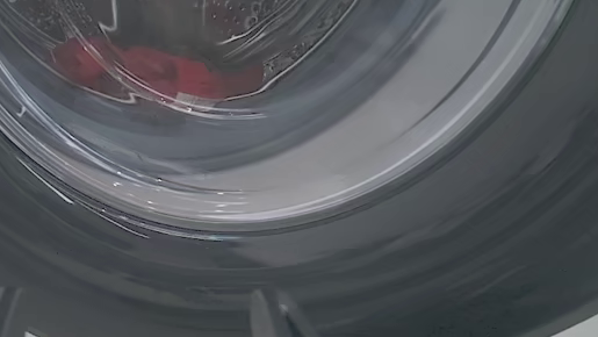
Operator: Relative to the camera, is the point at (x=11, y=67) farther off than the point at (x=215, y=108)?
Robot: No
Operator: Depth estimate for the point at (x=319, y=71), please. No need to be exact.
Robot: The distance from the camera to the point at (x=319, y=71) is 38 cm.
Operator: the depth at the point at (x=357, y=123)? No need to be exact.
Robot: The camera sees the point at (x=357, y=123) at a depth of 38 cm.
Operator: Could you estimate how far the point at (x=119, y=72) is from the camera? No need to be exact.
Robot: The estimated depth of the point at (x=119, y=72) from the camera is 37 cm.
